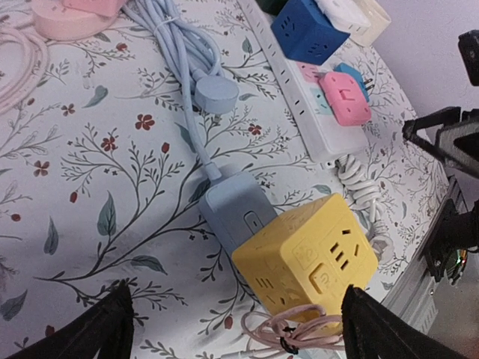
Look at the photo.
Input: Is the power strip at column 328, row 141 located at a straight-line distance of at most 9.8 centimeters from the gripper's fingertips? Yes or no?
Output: no
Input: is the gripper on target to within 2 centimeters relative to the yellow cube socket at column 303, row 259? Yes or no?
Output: no
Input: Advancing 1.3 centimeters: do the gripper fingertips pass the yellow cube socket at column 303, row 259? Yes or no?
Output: no
